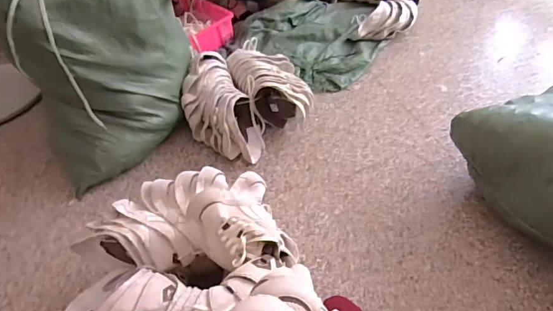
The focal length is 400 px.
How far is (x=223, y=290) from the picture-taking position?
731 mm

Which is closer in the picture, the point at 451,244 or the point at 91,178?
the point at 451,244

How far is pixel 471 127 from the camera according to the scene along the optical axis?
934mm

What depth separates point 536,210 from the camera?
839 mm

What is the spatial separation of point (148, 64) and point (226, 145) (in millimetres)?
302

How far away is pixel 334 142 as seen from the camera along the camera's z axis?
4.181 ft

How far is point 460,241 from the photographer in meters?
0.977

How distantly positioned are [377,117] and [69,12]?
2.913 ft

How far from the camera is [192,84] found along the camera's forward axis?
1.317m

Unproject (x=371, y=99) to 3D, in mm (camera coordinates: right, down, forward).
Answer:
(342, -200, 1408)

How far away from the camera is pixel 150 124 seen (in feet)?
4.162

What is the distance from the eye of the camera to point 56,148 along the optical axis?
126.1cm

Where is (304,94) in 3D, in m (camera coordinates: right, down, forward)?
(0.094, -0.189, 1.279)

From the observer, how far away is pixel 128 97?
1.199 metres

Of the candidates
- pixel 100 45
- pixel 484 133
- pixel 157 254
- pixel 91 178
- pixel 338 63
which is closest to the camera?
pixel 157 254

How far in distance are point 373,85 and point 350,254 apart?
0.703 m

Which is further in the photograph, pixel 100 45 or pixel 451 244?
pixel 100 45

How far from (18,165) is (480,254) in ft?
4.413

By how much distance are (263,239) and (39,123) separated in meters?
0.973

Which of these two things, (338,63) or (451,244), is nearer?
(451,244)

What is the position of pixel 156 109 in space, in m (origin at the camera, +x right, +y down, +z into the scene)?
(-0.341, -0.132, 1.268)

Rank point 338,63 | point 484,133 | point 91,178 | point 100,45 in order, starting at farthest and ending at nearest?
point 338,63, point 91,178, point 100,45, point 484,133

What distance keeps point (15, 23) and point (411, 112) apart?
42.75 inches
